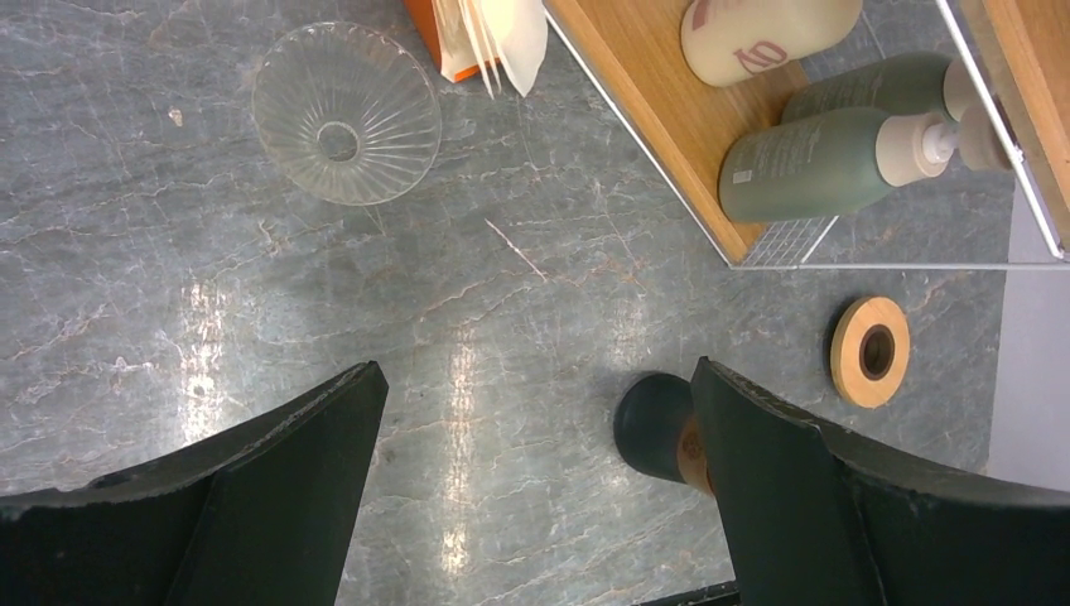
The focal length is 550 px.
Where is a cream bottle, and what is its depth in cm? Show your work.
Location: (745, 37)
Edges: (681, 43), (834, 43)
Apparent span = 834 − 681 = 153 px
True span ≈ 11.7 cm
Depth = focal length × true span ÷ apparent span = 550 × 11.7 ÷ 153 = 42.1 cm
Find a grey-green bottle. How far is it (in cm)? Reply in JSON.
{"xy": [915, 82], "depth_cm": 40.2}
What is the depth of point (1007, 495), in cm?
6.2
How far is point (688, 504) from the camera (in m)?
0.515
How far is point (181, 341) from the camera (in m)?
0.328
